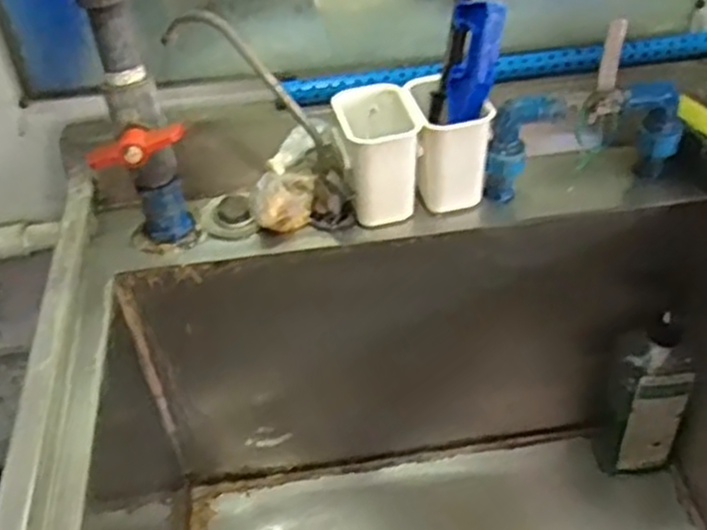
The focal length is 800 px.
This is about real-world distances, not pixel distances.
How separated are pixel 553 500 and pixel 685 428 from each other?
19.3 centimetres

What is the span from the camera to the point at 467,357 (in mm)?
1079

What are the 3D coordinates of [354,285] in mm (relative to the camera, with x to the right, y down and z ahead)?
(2, 28, 1102)

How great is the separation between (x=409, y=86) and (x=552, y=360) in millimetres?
434

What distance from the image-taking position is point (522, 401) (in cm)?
106.2

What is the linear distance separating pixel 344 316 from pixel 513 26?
0.463m

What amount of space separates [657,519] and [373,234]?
0.554 m

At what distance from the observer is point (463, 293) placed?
1.059 meters

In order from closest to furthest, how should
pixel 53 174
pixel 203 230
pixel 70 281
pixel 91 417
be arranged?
1. pixel 91 417
2. pixel 70 281
3. pixel 203 230
4. pixel 53 174

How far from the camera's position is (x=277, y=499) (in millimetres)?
1033

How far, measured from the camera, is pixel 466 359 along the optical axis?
1.081 metres

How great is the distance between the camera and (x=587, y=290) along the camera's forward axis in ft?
3.190

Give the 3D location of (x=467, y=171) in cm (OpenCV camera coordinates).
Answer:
(11.4, -9.4, 79.4)

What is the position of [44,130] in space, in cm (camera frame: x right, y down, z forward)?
(-33.5, -14.7, 87.2)

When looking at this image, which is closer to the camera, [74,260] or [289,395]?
[74,260]

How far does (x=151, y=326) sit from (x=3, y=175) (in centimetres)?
25.7

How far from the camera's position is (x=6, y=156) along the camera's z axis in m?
0.903

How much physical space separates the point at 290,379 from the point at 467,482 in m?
0.281

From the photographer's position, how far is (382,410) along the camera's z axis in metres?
1.129

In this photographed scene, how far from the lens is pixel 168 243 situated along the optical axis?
31.83 inches

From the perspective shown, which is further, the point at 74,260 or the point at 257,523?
the point at 257,523

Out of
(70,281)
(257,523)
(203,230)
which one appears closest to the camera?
(70,281)

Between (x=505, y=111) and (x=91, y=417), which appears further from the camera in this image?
(x=505, y=111)
